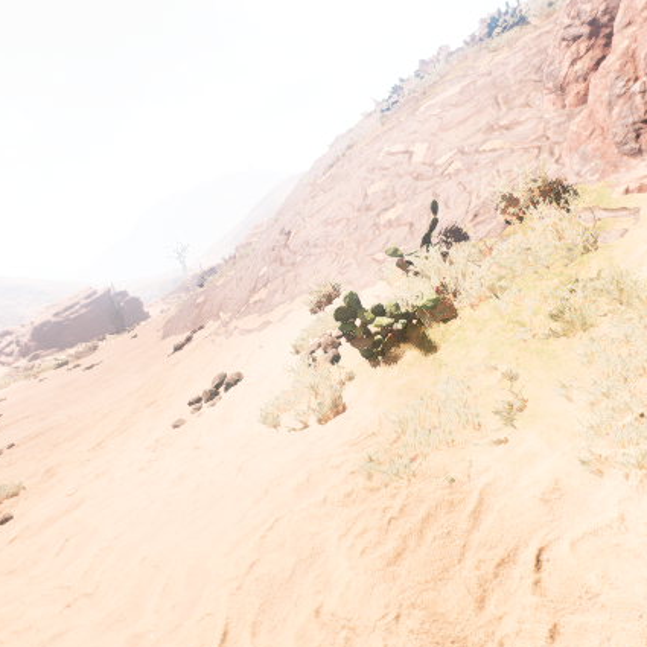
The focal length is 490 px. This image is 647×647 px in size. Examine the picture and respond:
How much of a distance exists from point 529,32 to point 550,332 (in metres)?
7.29

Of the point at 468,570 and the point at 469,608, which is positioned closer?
the point at 469,608

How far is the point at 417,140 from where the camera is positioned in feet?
24.9

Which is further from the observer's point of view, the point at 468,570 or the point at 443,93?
the point at 443,93

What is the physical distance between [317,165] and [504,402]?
1641 cm

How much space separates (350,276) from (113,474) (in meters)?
3.46

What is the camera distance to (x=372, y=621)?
1.88 meters

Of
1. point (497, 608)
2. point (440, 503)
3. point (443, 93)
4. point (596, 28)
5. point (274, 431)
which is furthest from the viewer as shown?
point (443, 93)

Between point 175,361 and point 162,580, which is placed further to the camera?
point 175,361

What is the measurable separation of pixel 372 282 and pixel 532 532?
3880 millimetres

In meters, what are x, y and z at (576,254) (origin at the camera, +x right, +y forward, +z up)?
(1.77, 3.44, 0.50)

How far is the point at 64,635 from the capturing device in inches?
101

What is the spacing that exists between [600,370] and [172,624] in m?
2.34

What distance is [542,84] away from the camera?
5565mm

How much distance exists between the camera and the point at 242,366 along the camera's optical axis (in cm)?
588

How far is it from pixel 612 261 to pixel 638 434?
153 cm

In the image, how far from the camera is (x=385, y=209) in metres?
6.74

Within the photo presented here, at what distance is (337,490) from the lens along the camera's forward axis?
271cm

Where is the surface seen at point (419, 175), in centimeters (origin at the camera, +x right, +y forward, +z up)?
(132, 661, 207)

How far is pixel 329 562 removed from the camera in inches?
89.1

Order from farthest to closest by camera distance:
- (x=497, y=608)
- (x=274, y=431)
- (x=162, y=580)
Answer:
(x=274, y=431) > (x=162, y=580) > (x=497, y=608)

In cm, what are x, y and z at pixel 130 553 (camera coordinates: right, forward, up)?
(-120, 313, -140)

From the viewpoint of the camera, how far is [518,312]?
332 cm
